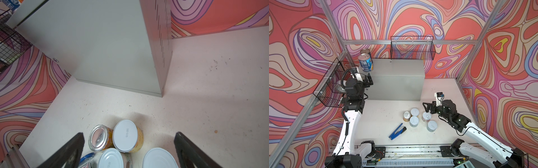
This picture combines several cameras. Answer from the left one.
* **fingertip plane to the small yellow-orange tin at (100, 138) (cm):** 11.1
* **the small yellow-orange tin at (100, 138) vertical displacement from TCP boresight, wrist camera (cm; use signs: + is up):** -16.0
